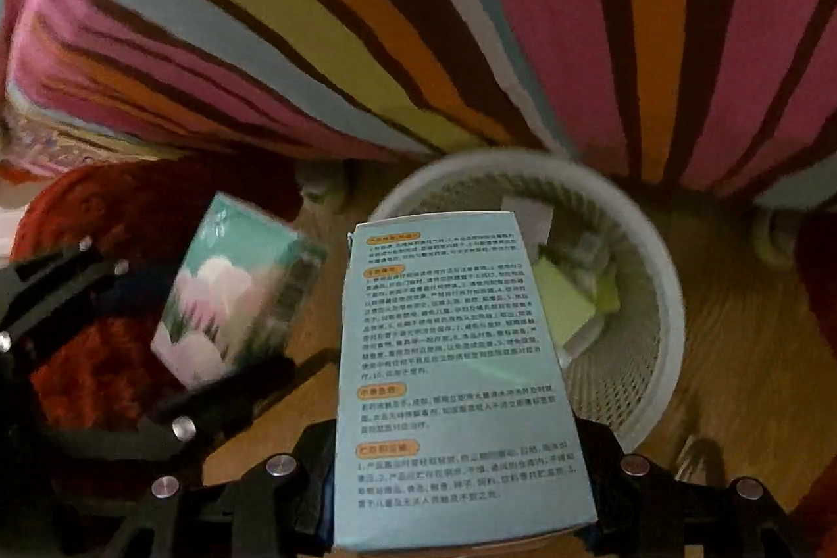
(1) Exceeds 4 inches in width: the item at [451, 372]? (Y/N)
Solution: N
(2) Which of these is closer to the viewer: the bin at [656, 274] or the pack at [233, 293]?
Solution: The pack
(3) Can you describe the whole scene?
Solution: A black gripper holds a box with printed text over a round basket on a wooden-looking floor. To the left is a small packet with a cloud-like design, near some fluffy red material. Fabric with colourful stripes hangs across the top of the view.
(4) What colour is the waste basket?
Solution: The waste basket is white.
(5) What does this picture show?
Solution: A gripper holds a box covered in printed text above a basket with some scraps in it, next to striped fabric.
